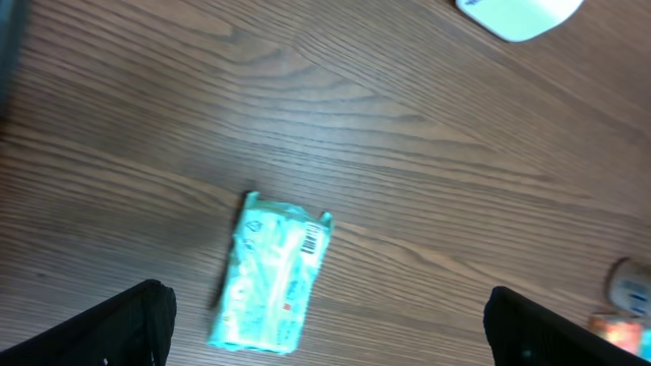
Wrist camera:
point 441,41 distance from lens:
31.2 centimetres.
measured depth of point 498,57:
33.4 centimetres.
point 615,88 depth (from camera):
39.0 centimetres.
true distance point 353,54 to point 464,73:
11.8 centimetres.
